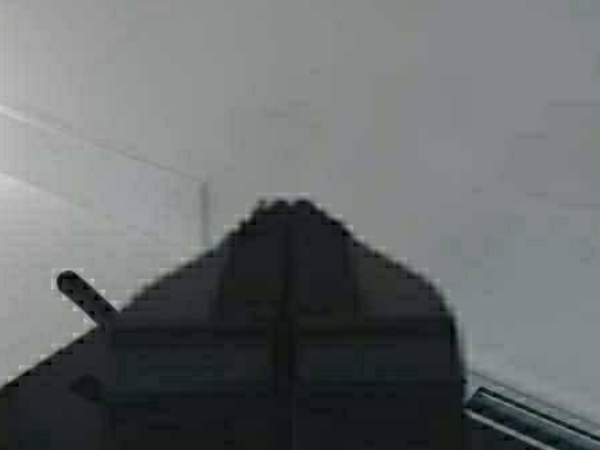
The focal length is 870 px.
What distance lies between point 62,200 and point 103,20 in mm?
294

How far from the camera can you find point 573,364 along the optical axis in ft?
2.67

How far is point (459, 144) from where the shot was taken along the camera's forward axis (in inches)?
31.34

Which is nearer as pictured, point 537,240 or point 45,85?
point 537,240

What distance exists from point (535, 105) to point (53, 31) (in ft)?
2.12

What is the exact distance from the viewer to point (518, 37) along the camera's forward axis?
0.72 meters

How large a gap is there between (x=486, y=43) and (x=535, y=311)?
0.26m

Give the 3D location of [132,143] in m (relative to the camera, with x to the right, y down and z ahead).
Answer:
(-0.209, -0.102, 1.083)

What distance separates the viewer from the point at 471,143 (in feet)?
2.58

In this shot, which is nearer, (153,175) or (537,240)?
(537,240)

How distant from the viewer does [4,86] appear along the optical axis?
3.964 feet

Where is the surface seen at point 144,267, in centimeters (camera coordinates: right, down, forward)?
(-18.8, 5.1, 106.0)

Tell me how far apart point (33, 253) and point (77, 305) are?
23.0 centimetres

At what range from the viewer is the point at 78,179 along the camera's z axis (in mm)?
1184

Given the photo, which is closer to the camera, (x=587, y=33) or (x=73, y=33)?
(x=587, y=33)

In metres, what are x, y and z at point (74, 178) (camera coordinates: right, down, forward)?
(-0.307, -0.064, 1.189)

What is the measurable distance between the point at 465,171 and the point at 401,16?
156mm

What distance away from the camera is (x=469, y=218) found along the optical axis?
0.82m

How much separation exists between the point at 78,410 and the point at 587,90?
21.23 inches

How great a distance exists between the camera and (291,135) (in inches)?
36.16

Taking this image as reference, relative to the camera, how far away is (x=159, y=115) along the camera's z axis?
103.3 centimetres
